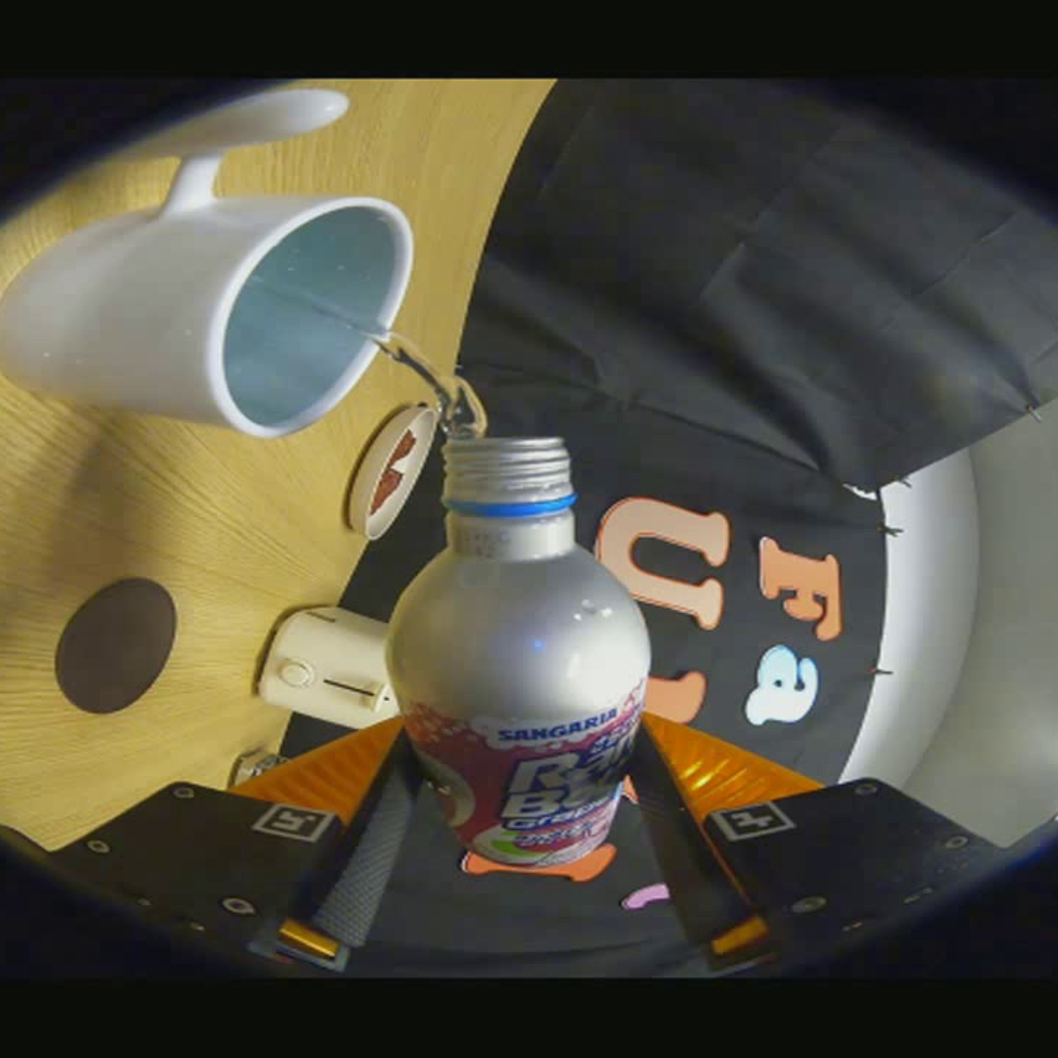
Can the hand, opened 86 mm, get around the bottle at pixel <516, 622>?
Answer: yes
